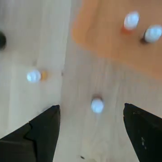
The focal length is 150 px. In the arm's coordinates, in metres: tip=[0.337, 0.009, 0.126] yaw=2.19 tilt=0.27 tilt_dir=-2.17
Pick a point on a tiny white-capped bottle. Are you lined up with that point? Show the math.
Tiny white-capped bottle: at (97, 106)
Spot straight below the gripper: (91, 86)
Gap right in the image ≈ 0.009 m
Gap up in the image ≈ -0.026 m
Image right, in the arm's axes = (cos(yaw), sin(yaw)) = (cos(2.19), sin(2.19)) = (-0.580, 0.814)
Image up, in the arm's axes = (-sin(yaw), cos(yaw)) = (-0.814, -0.580)
Move = gap right · image right + gap up · image up = 0.009 · (-0.580, 0.814) + (-0.026) · (-0.814, -0.580) = (0.016, 0.022) m
Target = tip + move = (0.337, 0.009) + (0.016, 0.022) = (0.353, 0.031) m
Length of the move = √(0.016² + 0.022²) = 0.027 m
Lined up (within 0.02 m)? 0.027 ≥ 0.02, so no
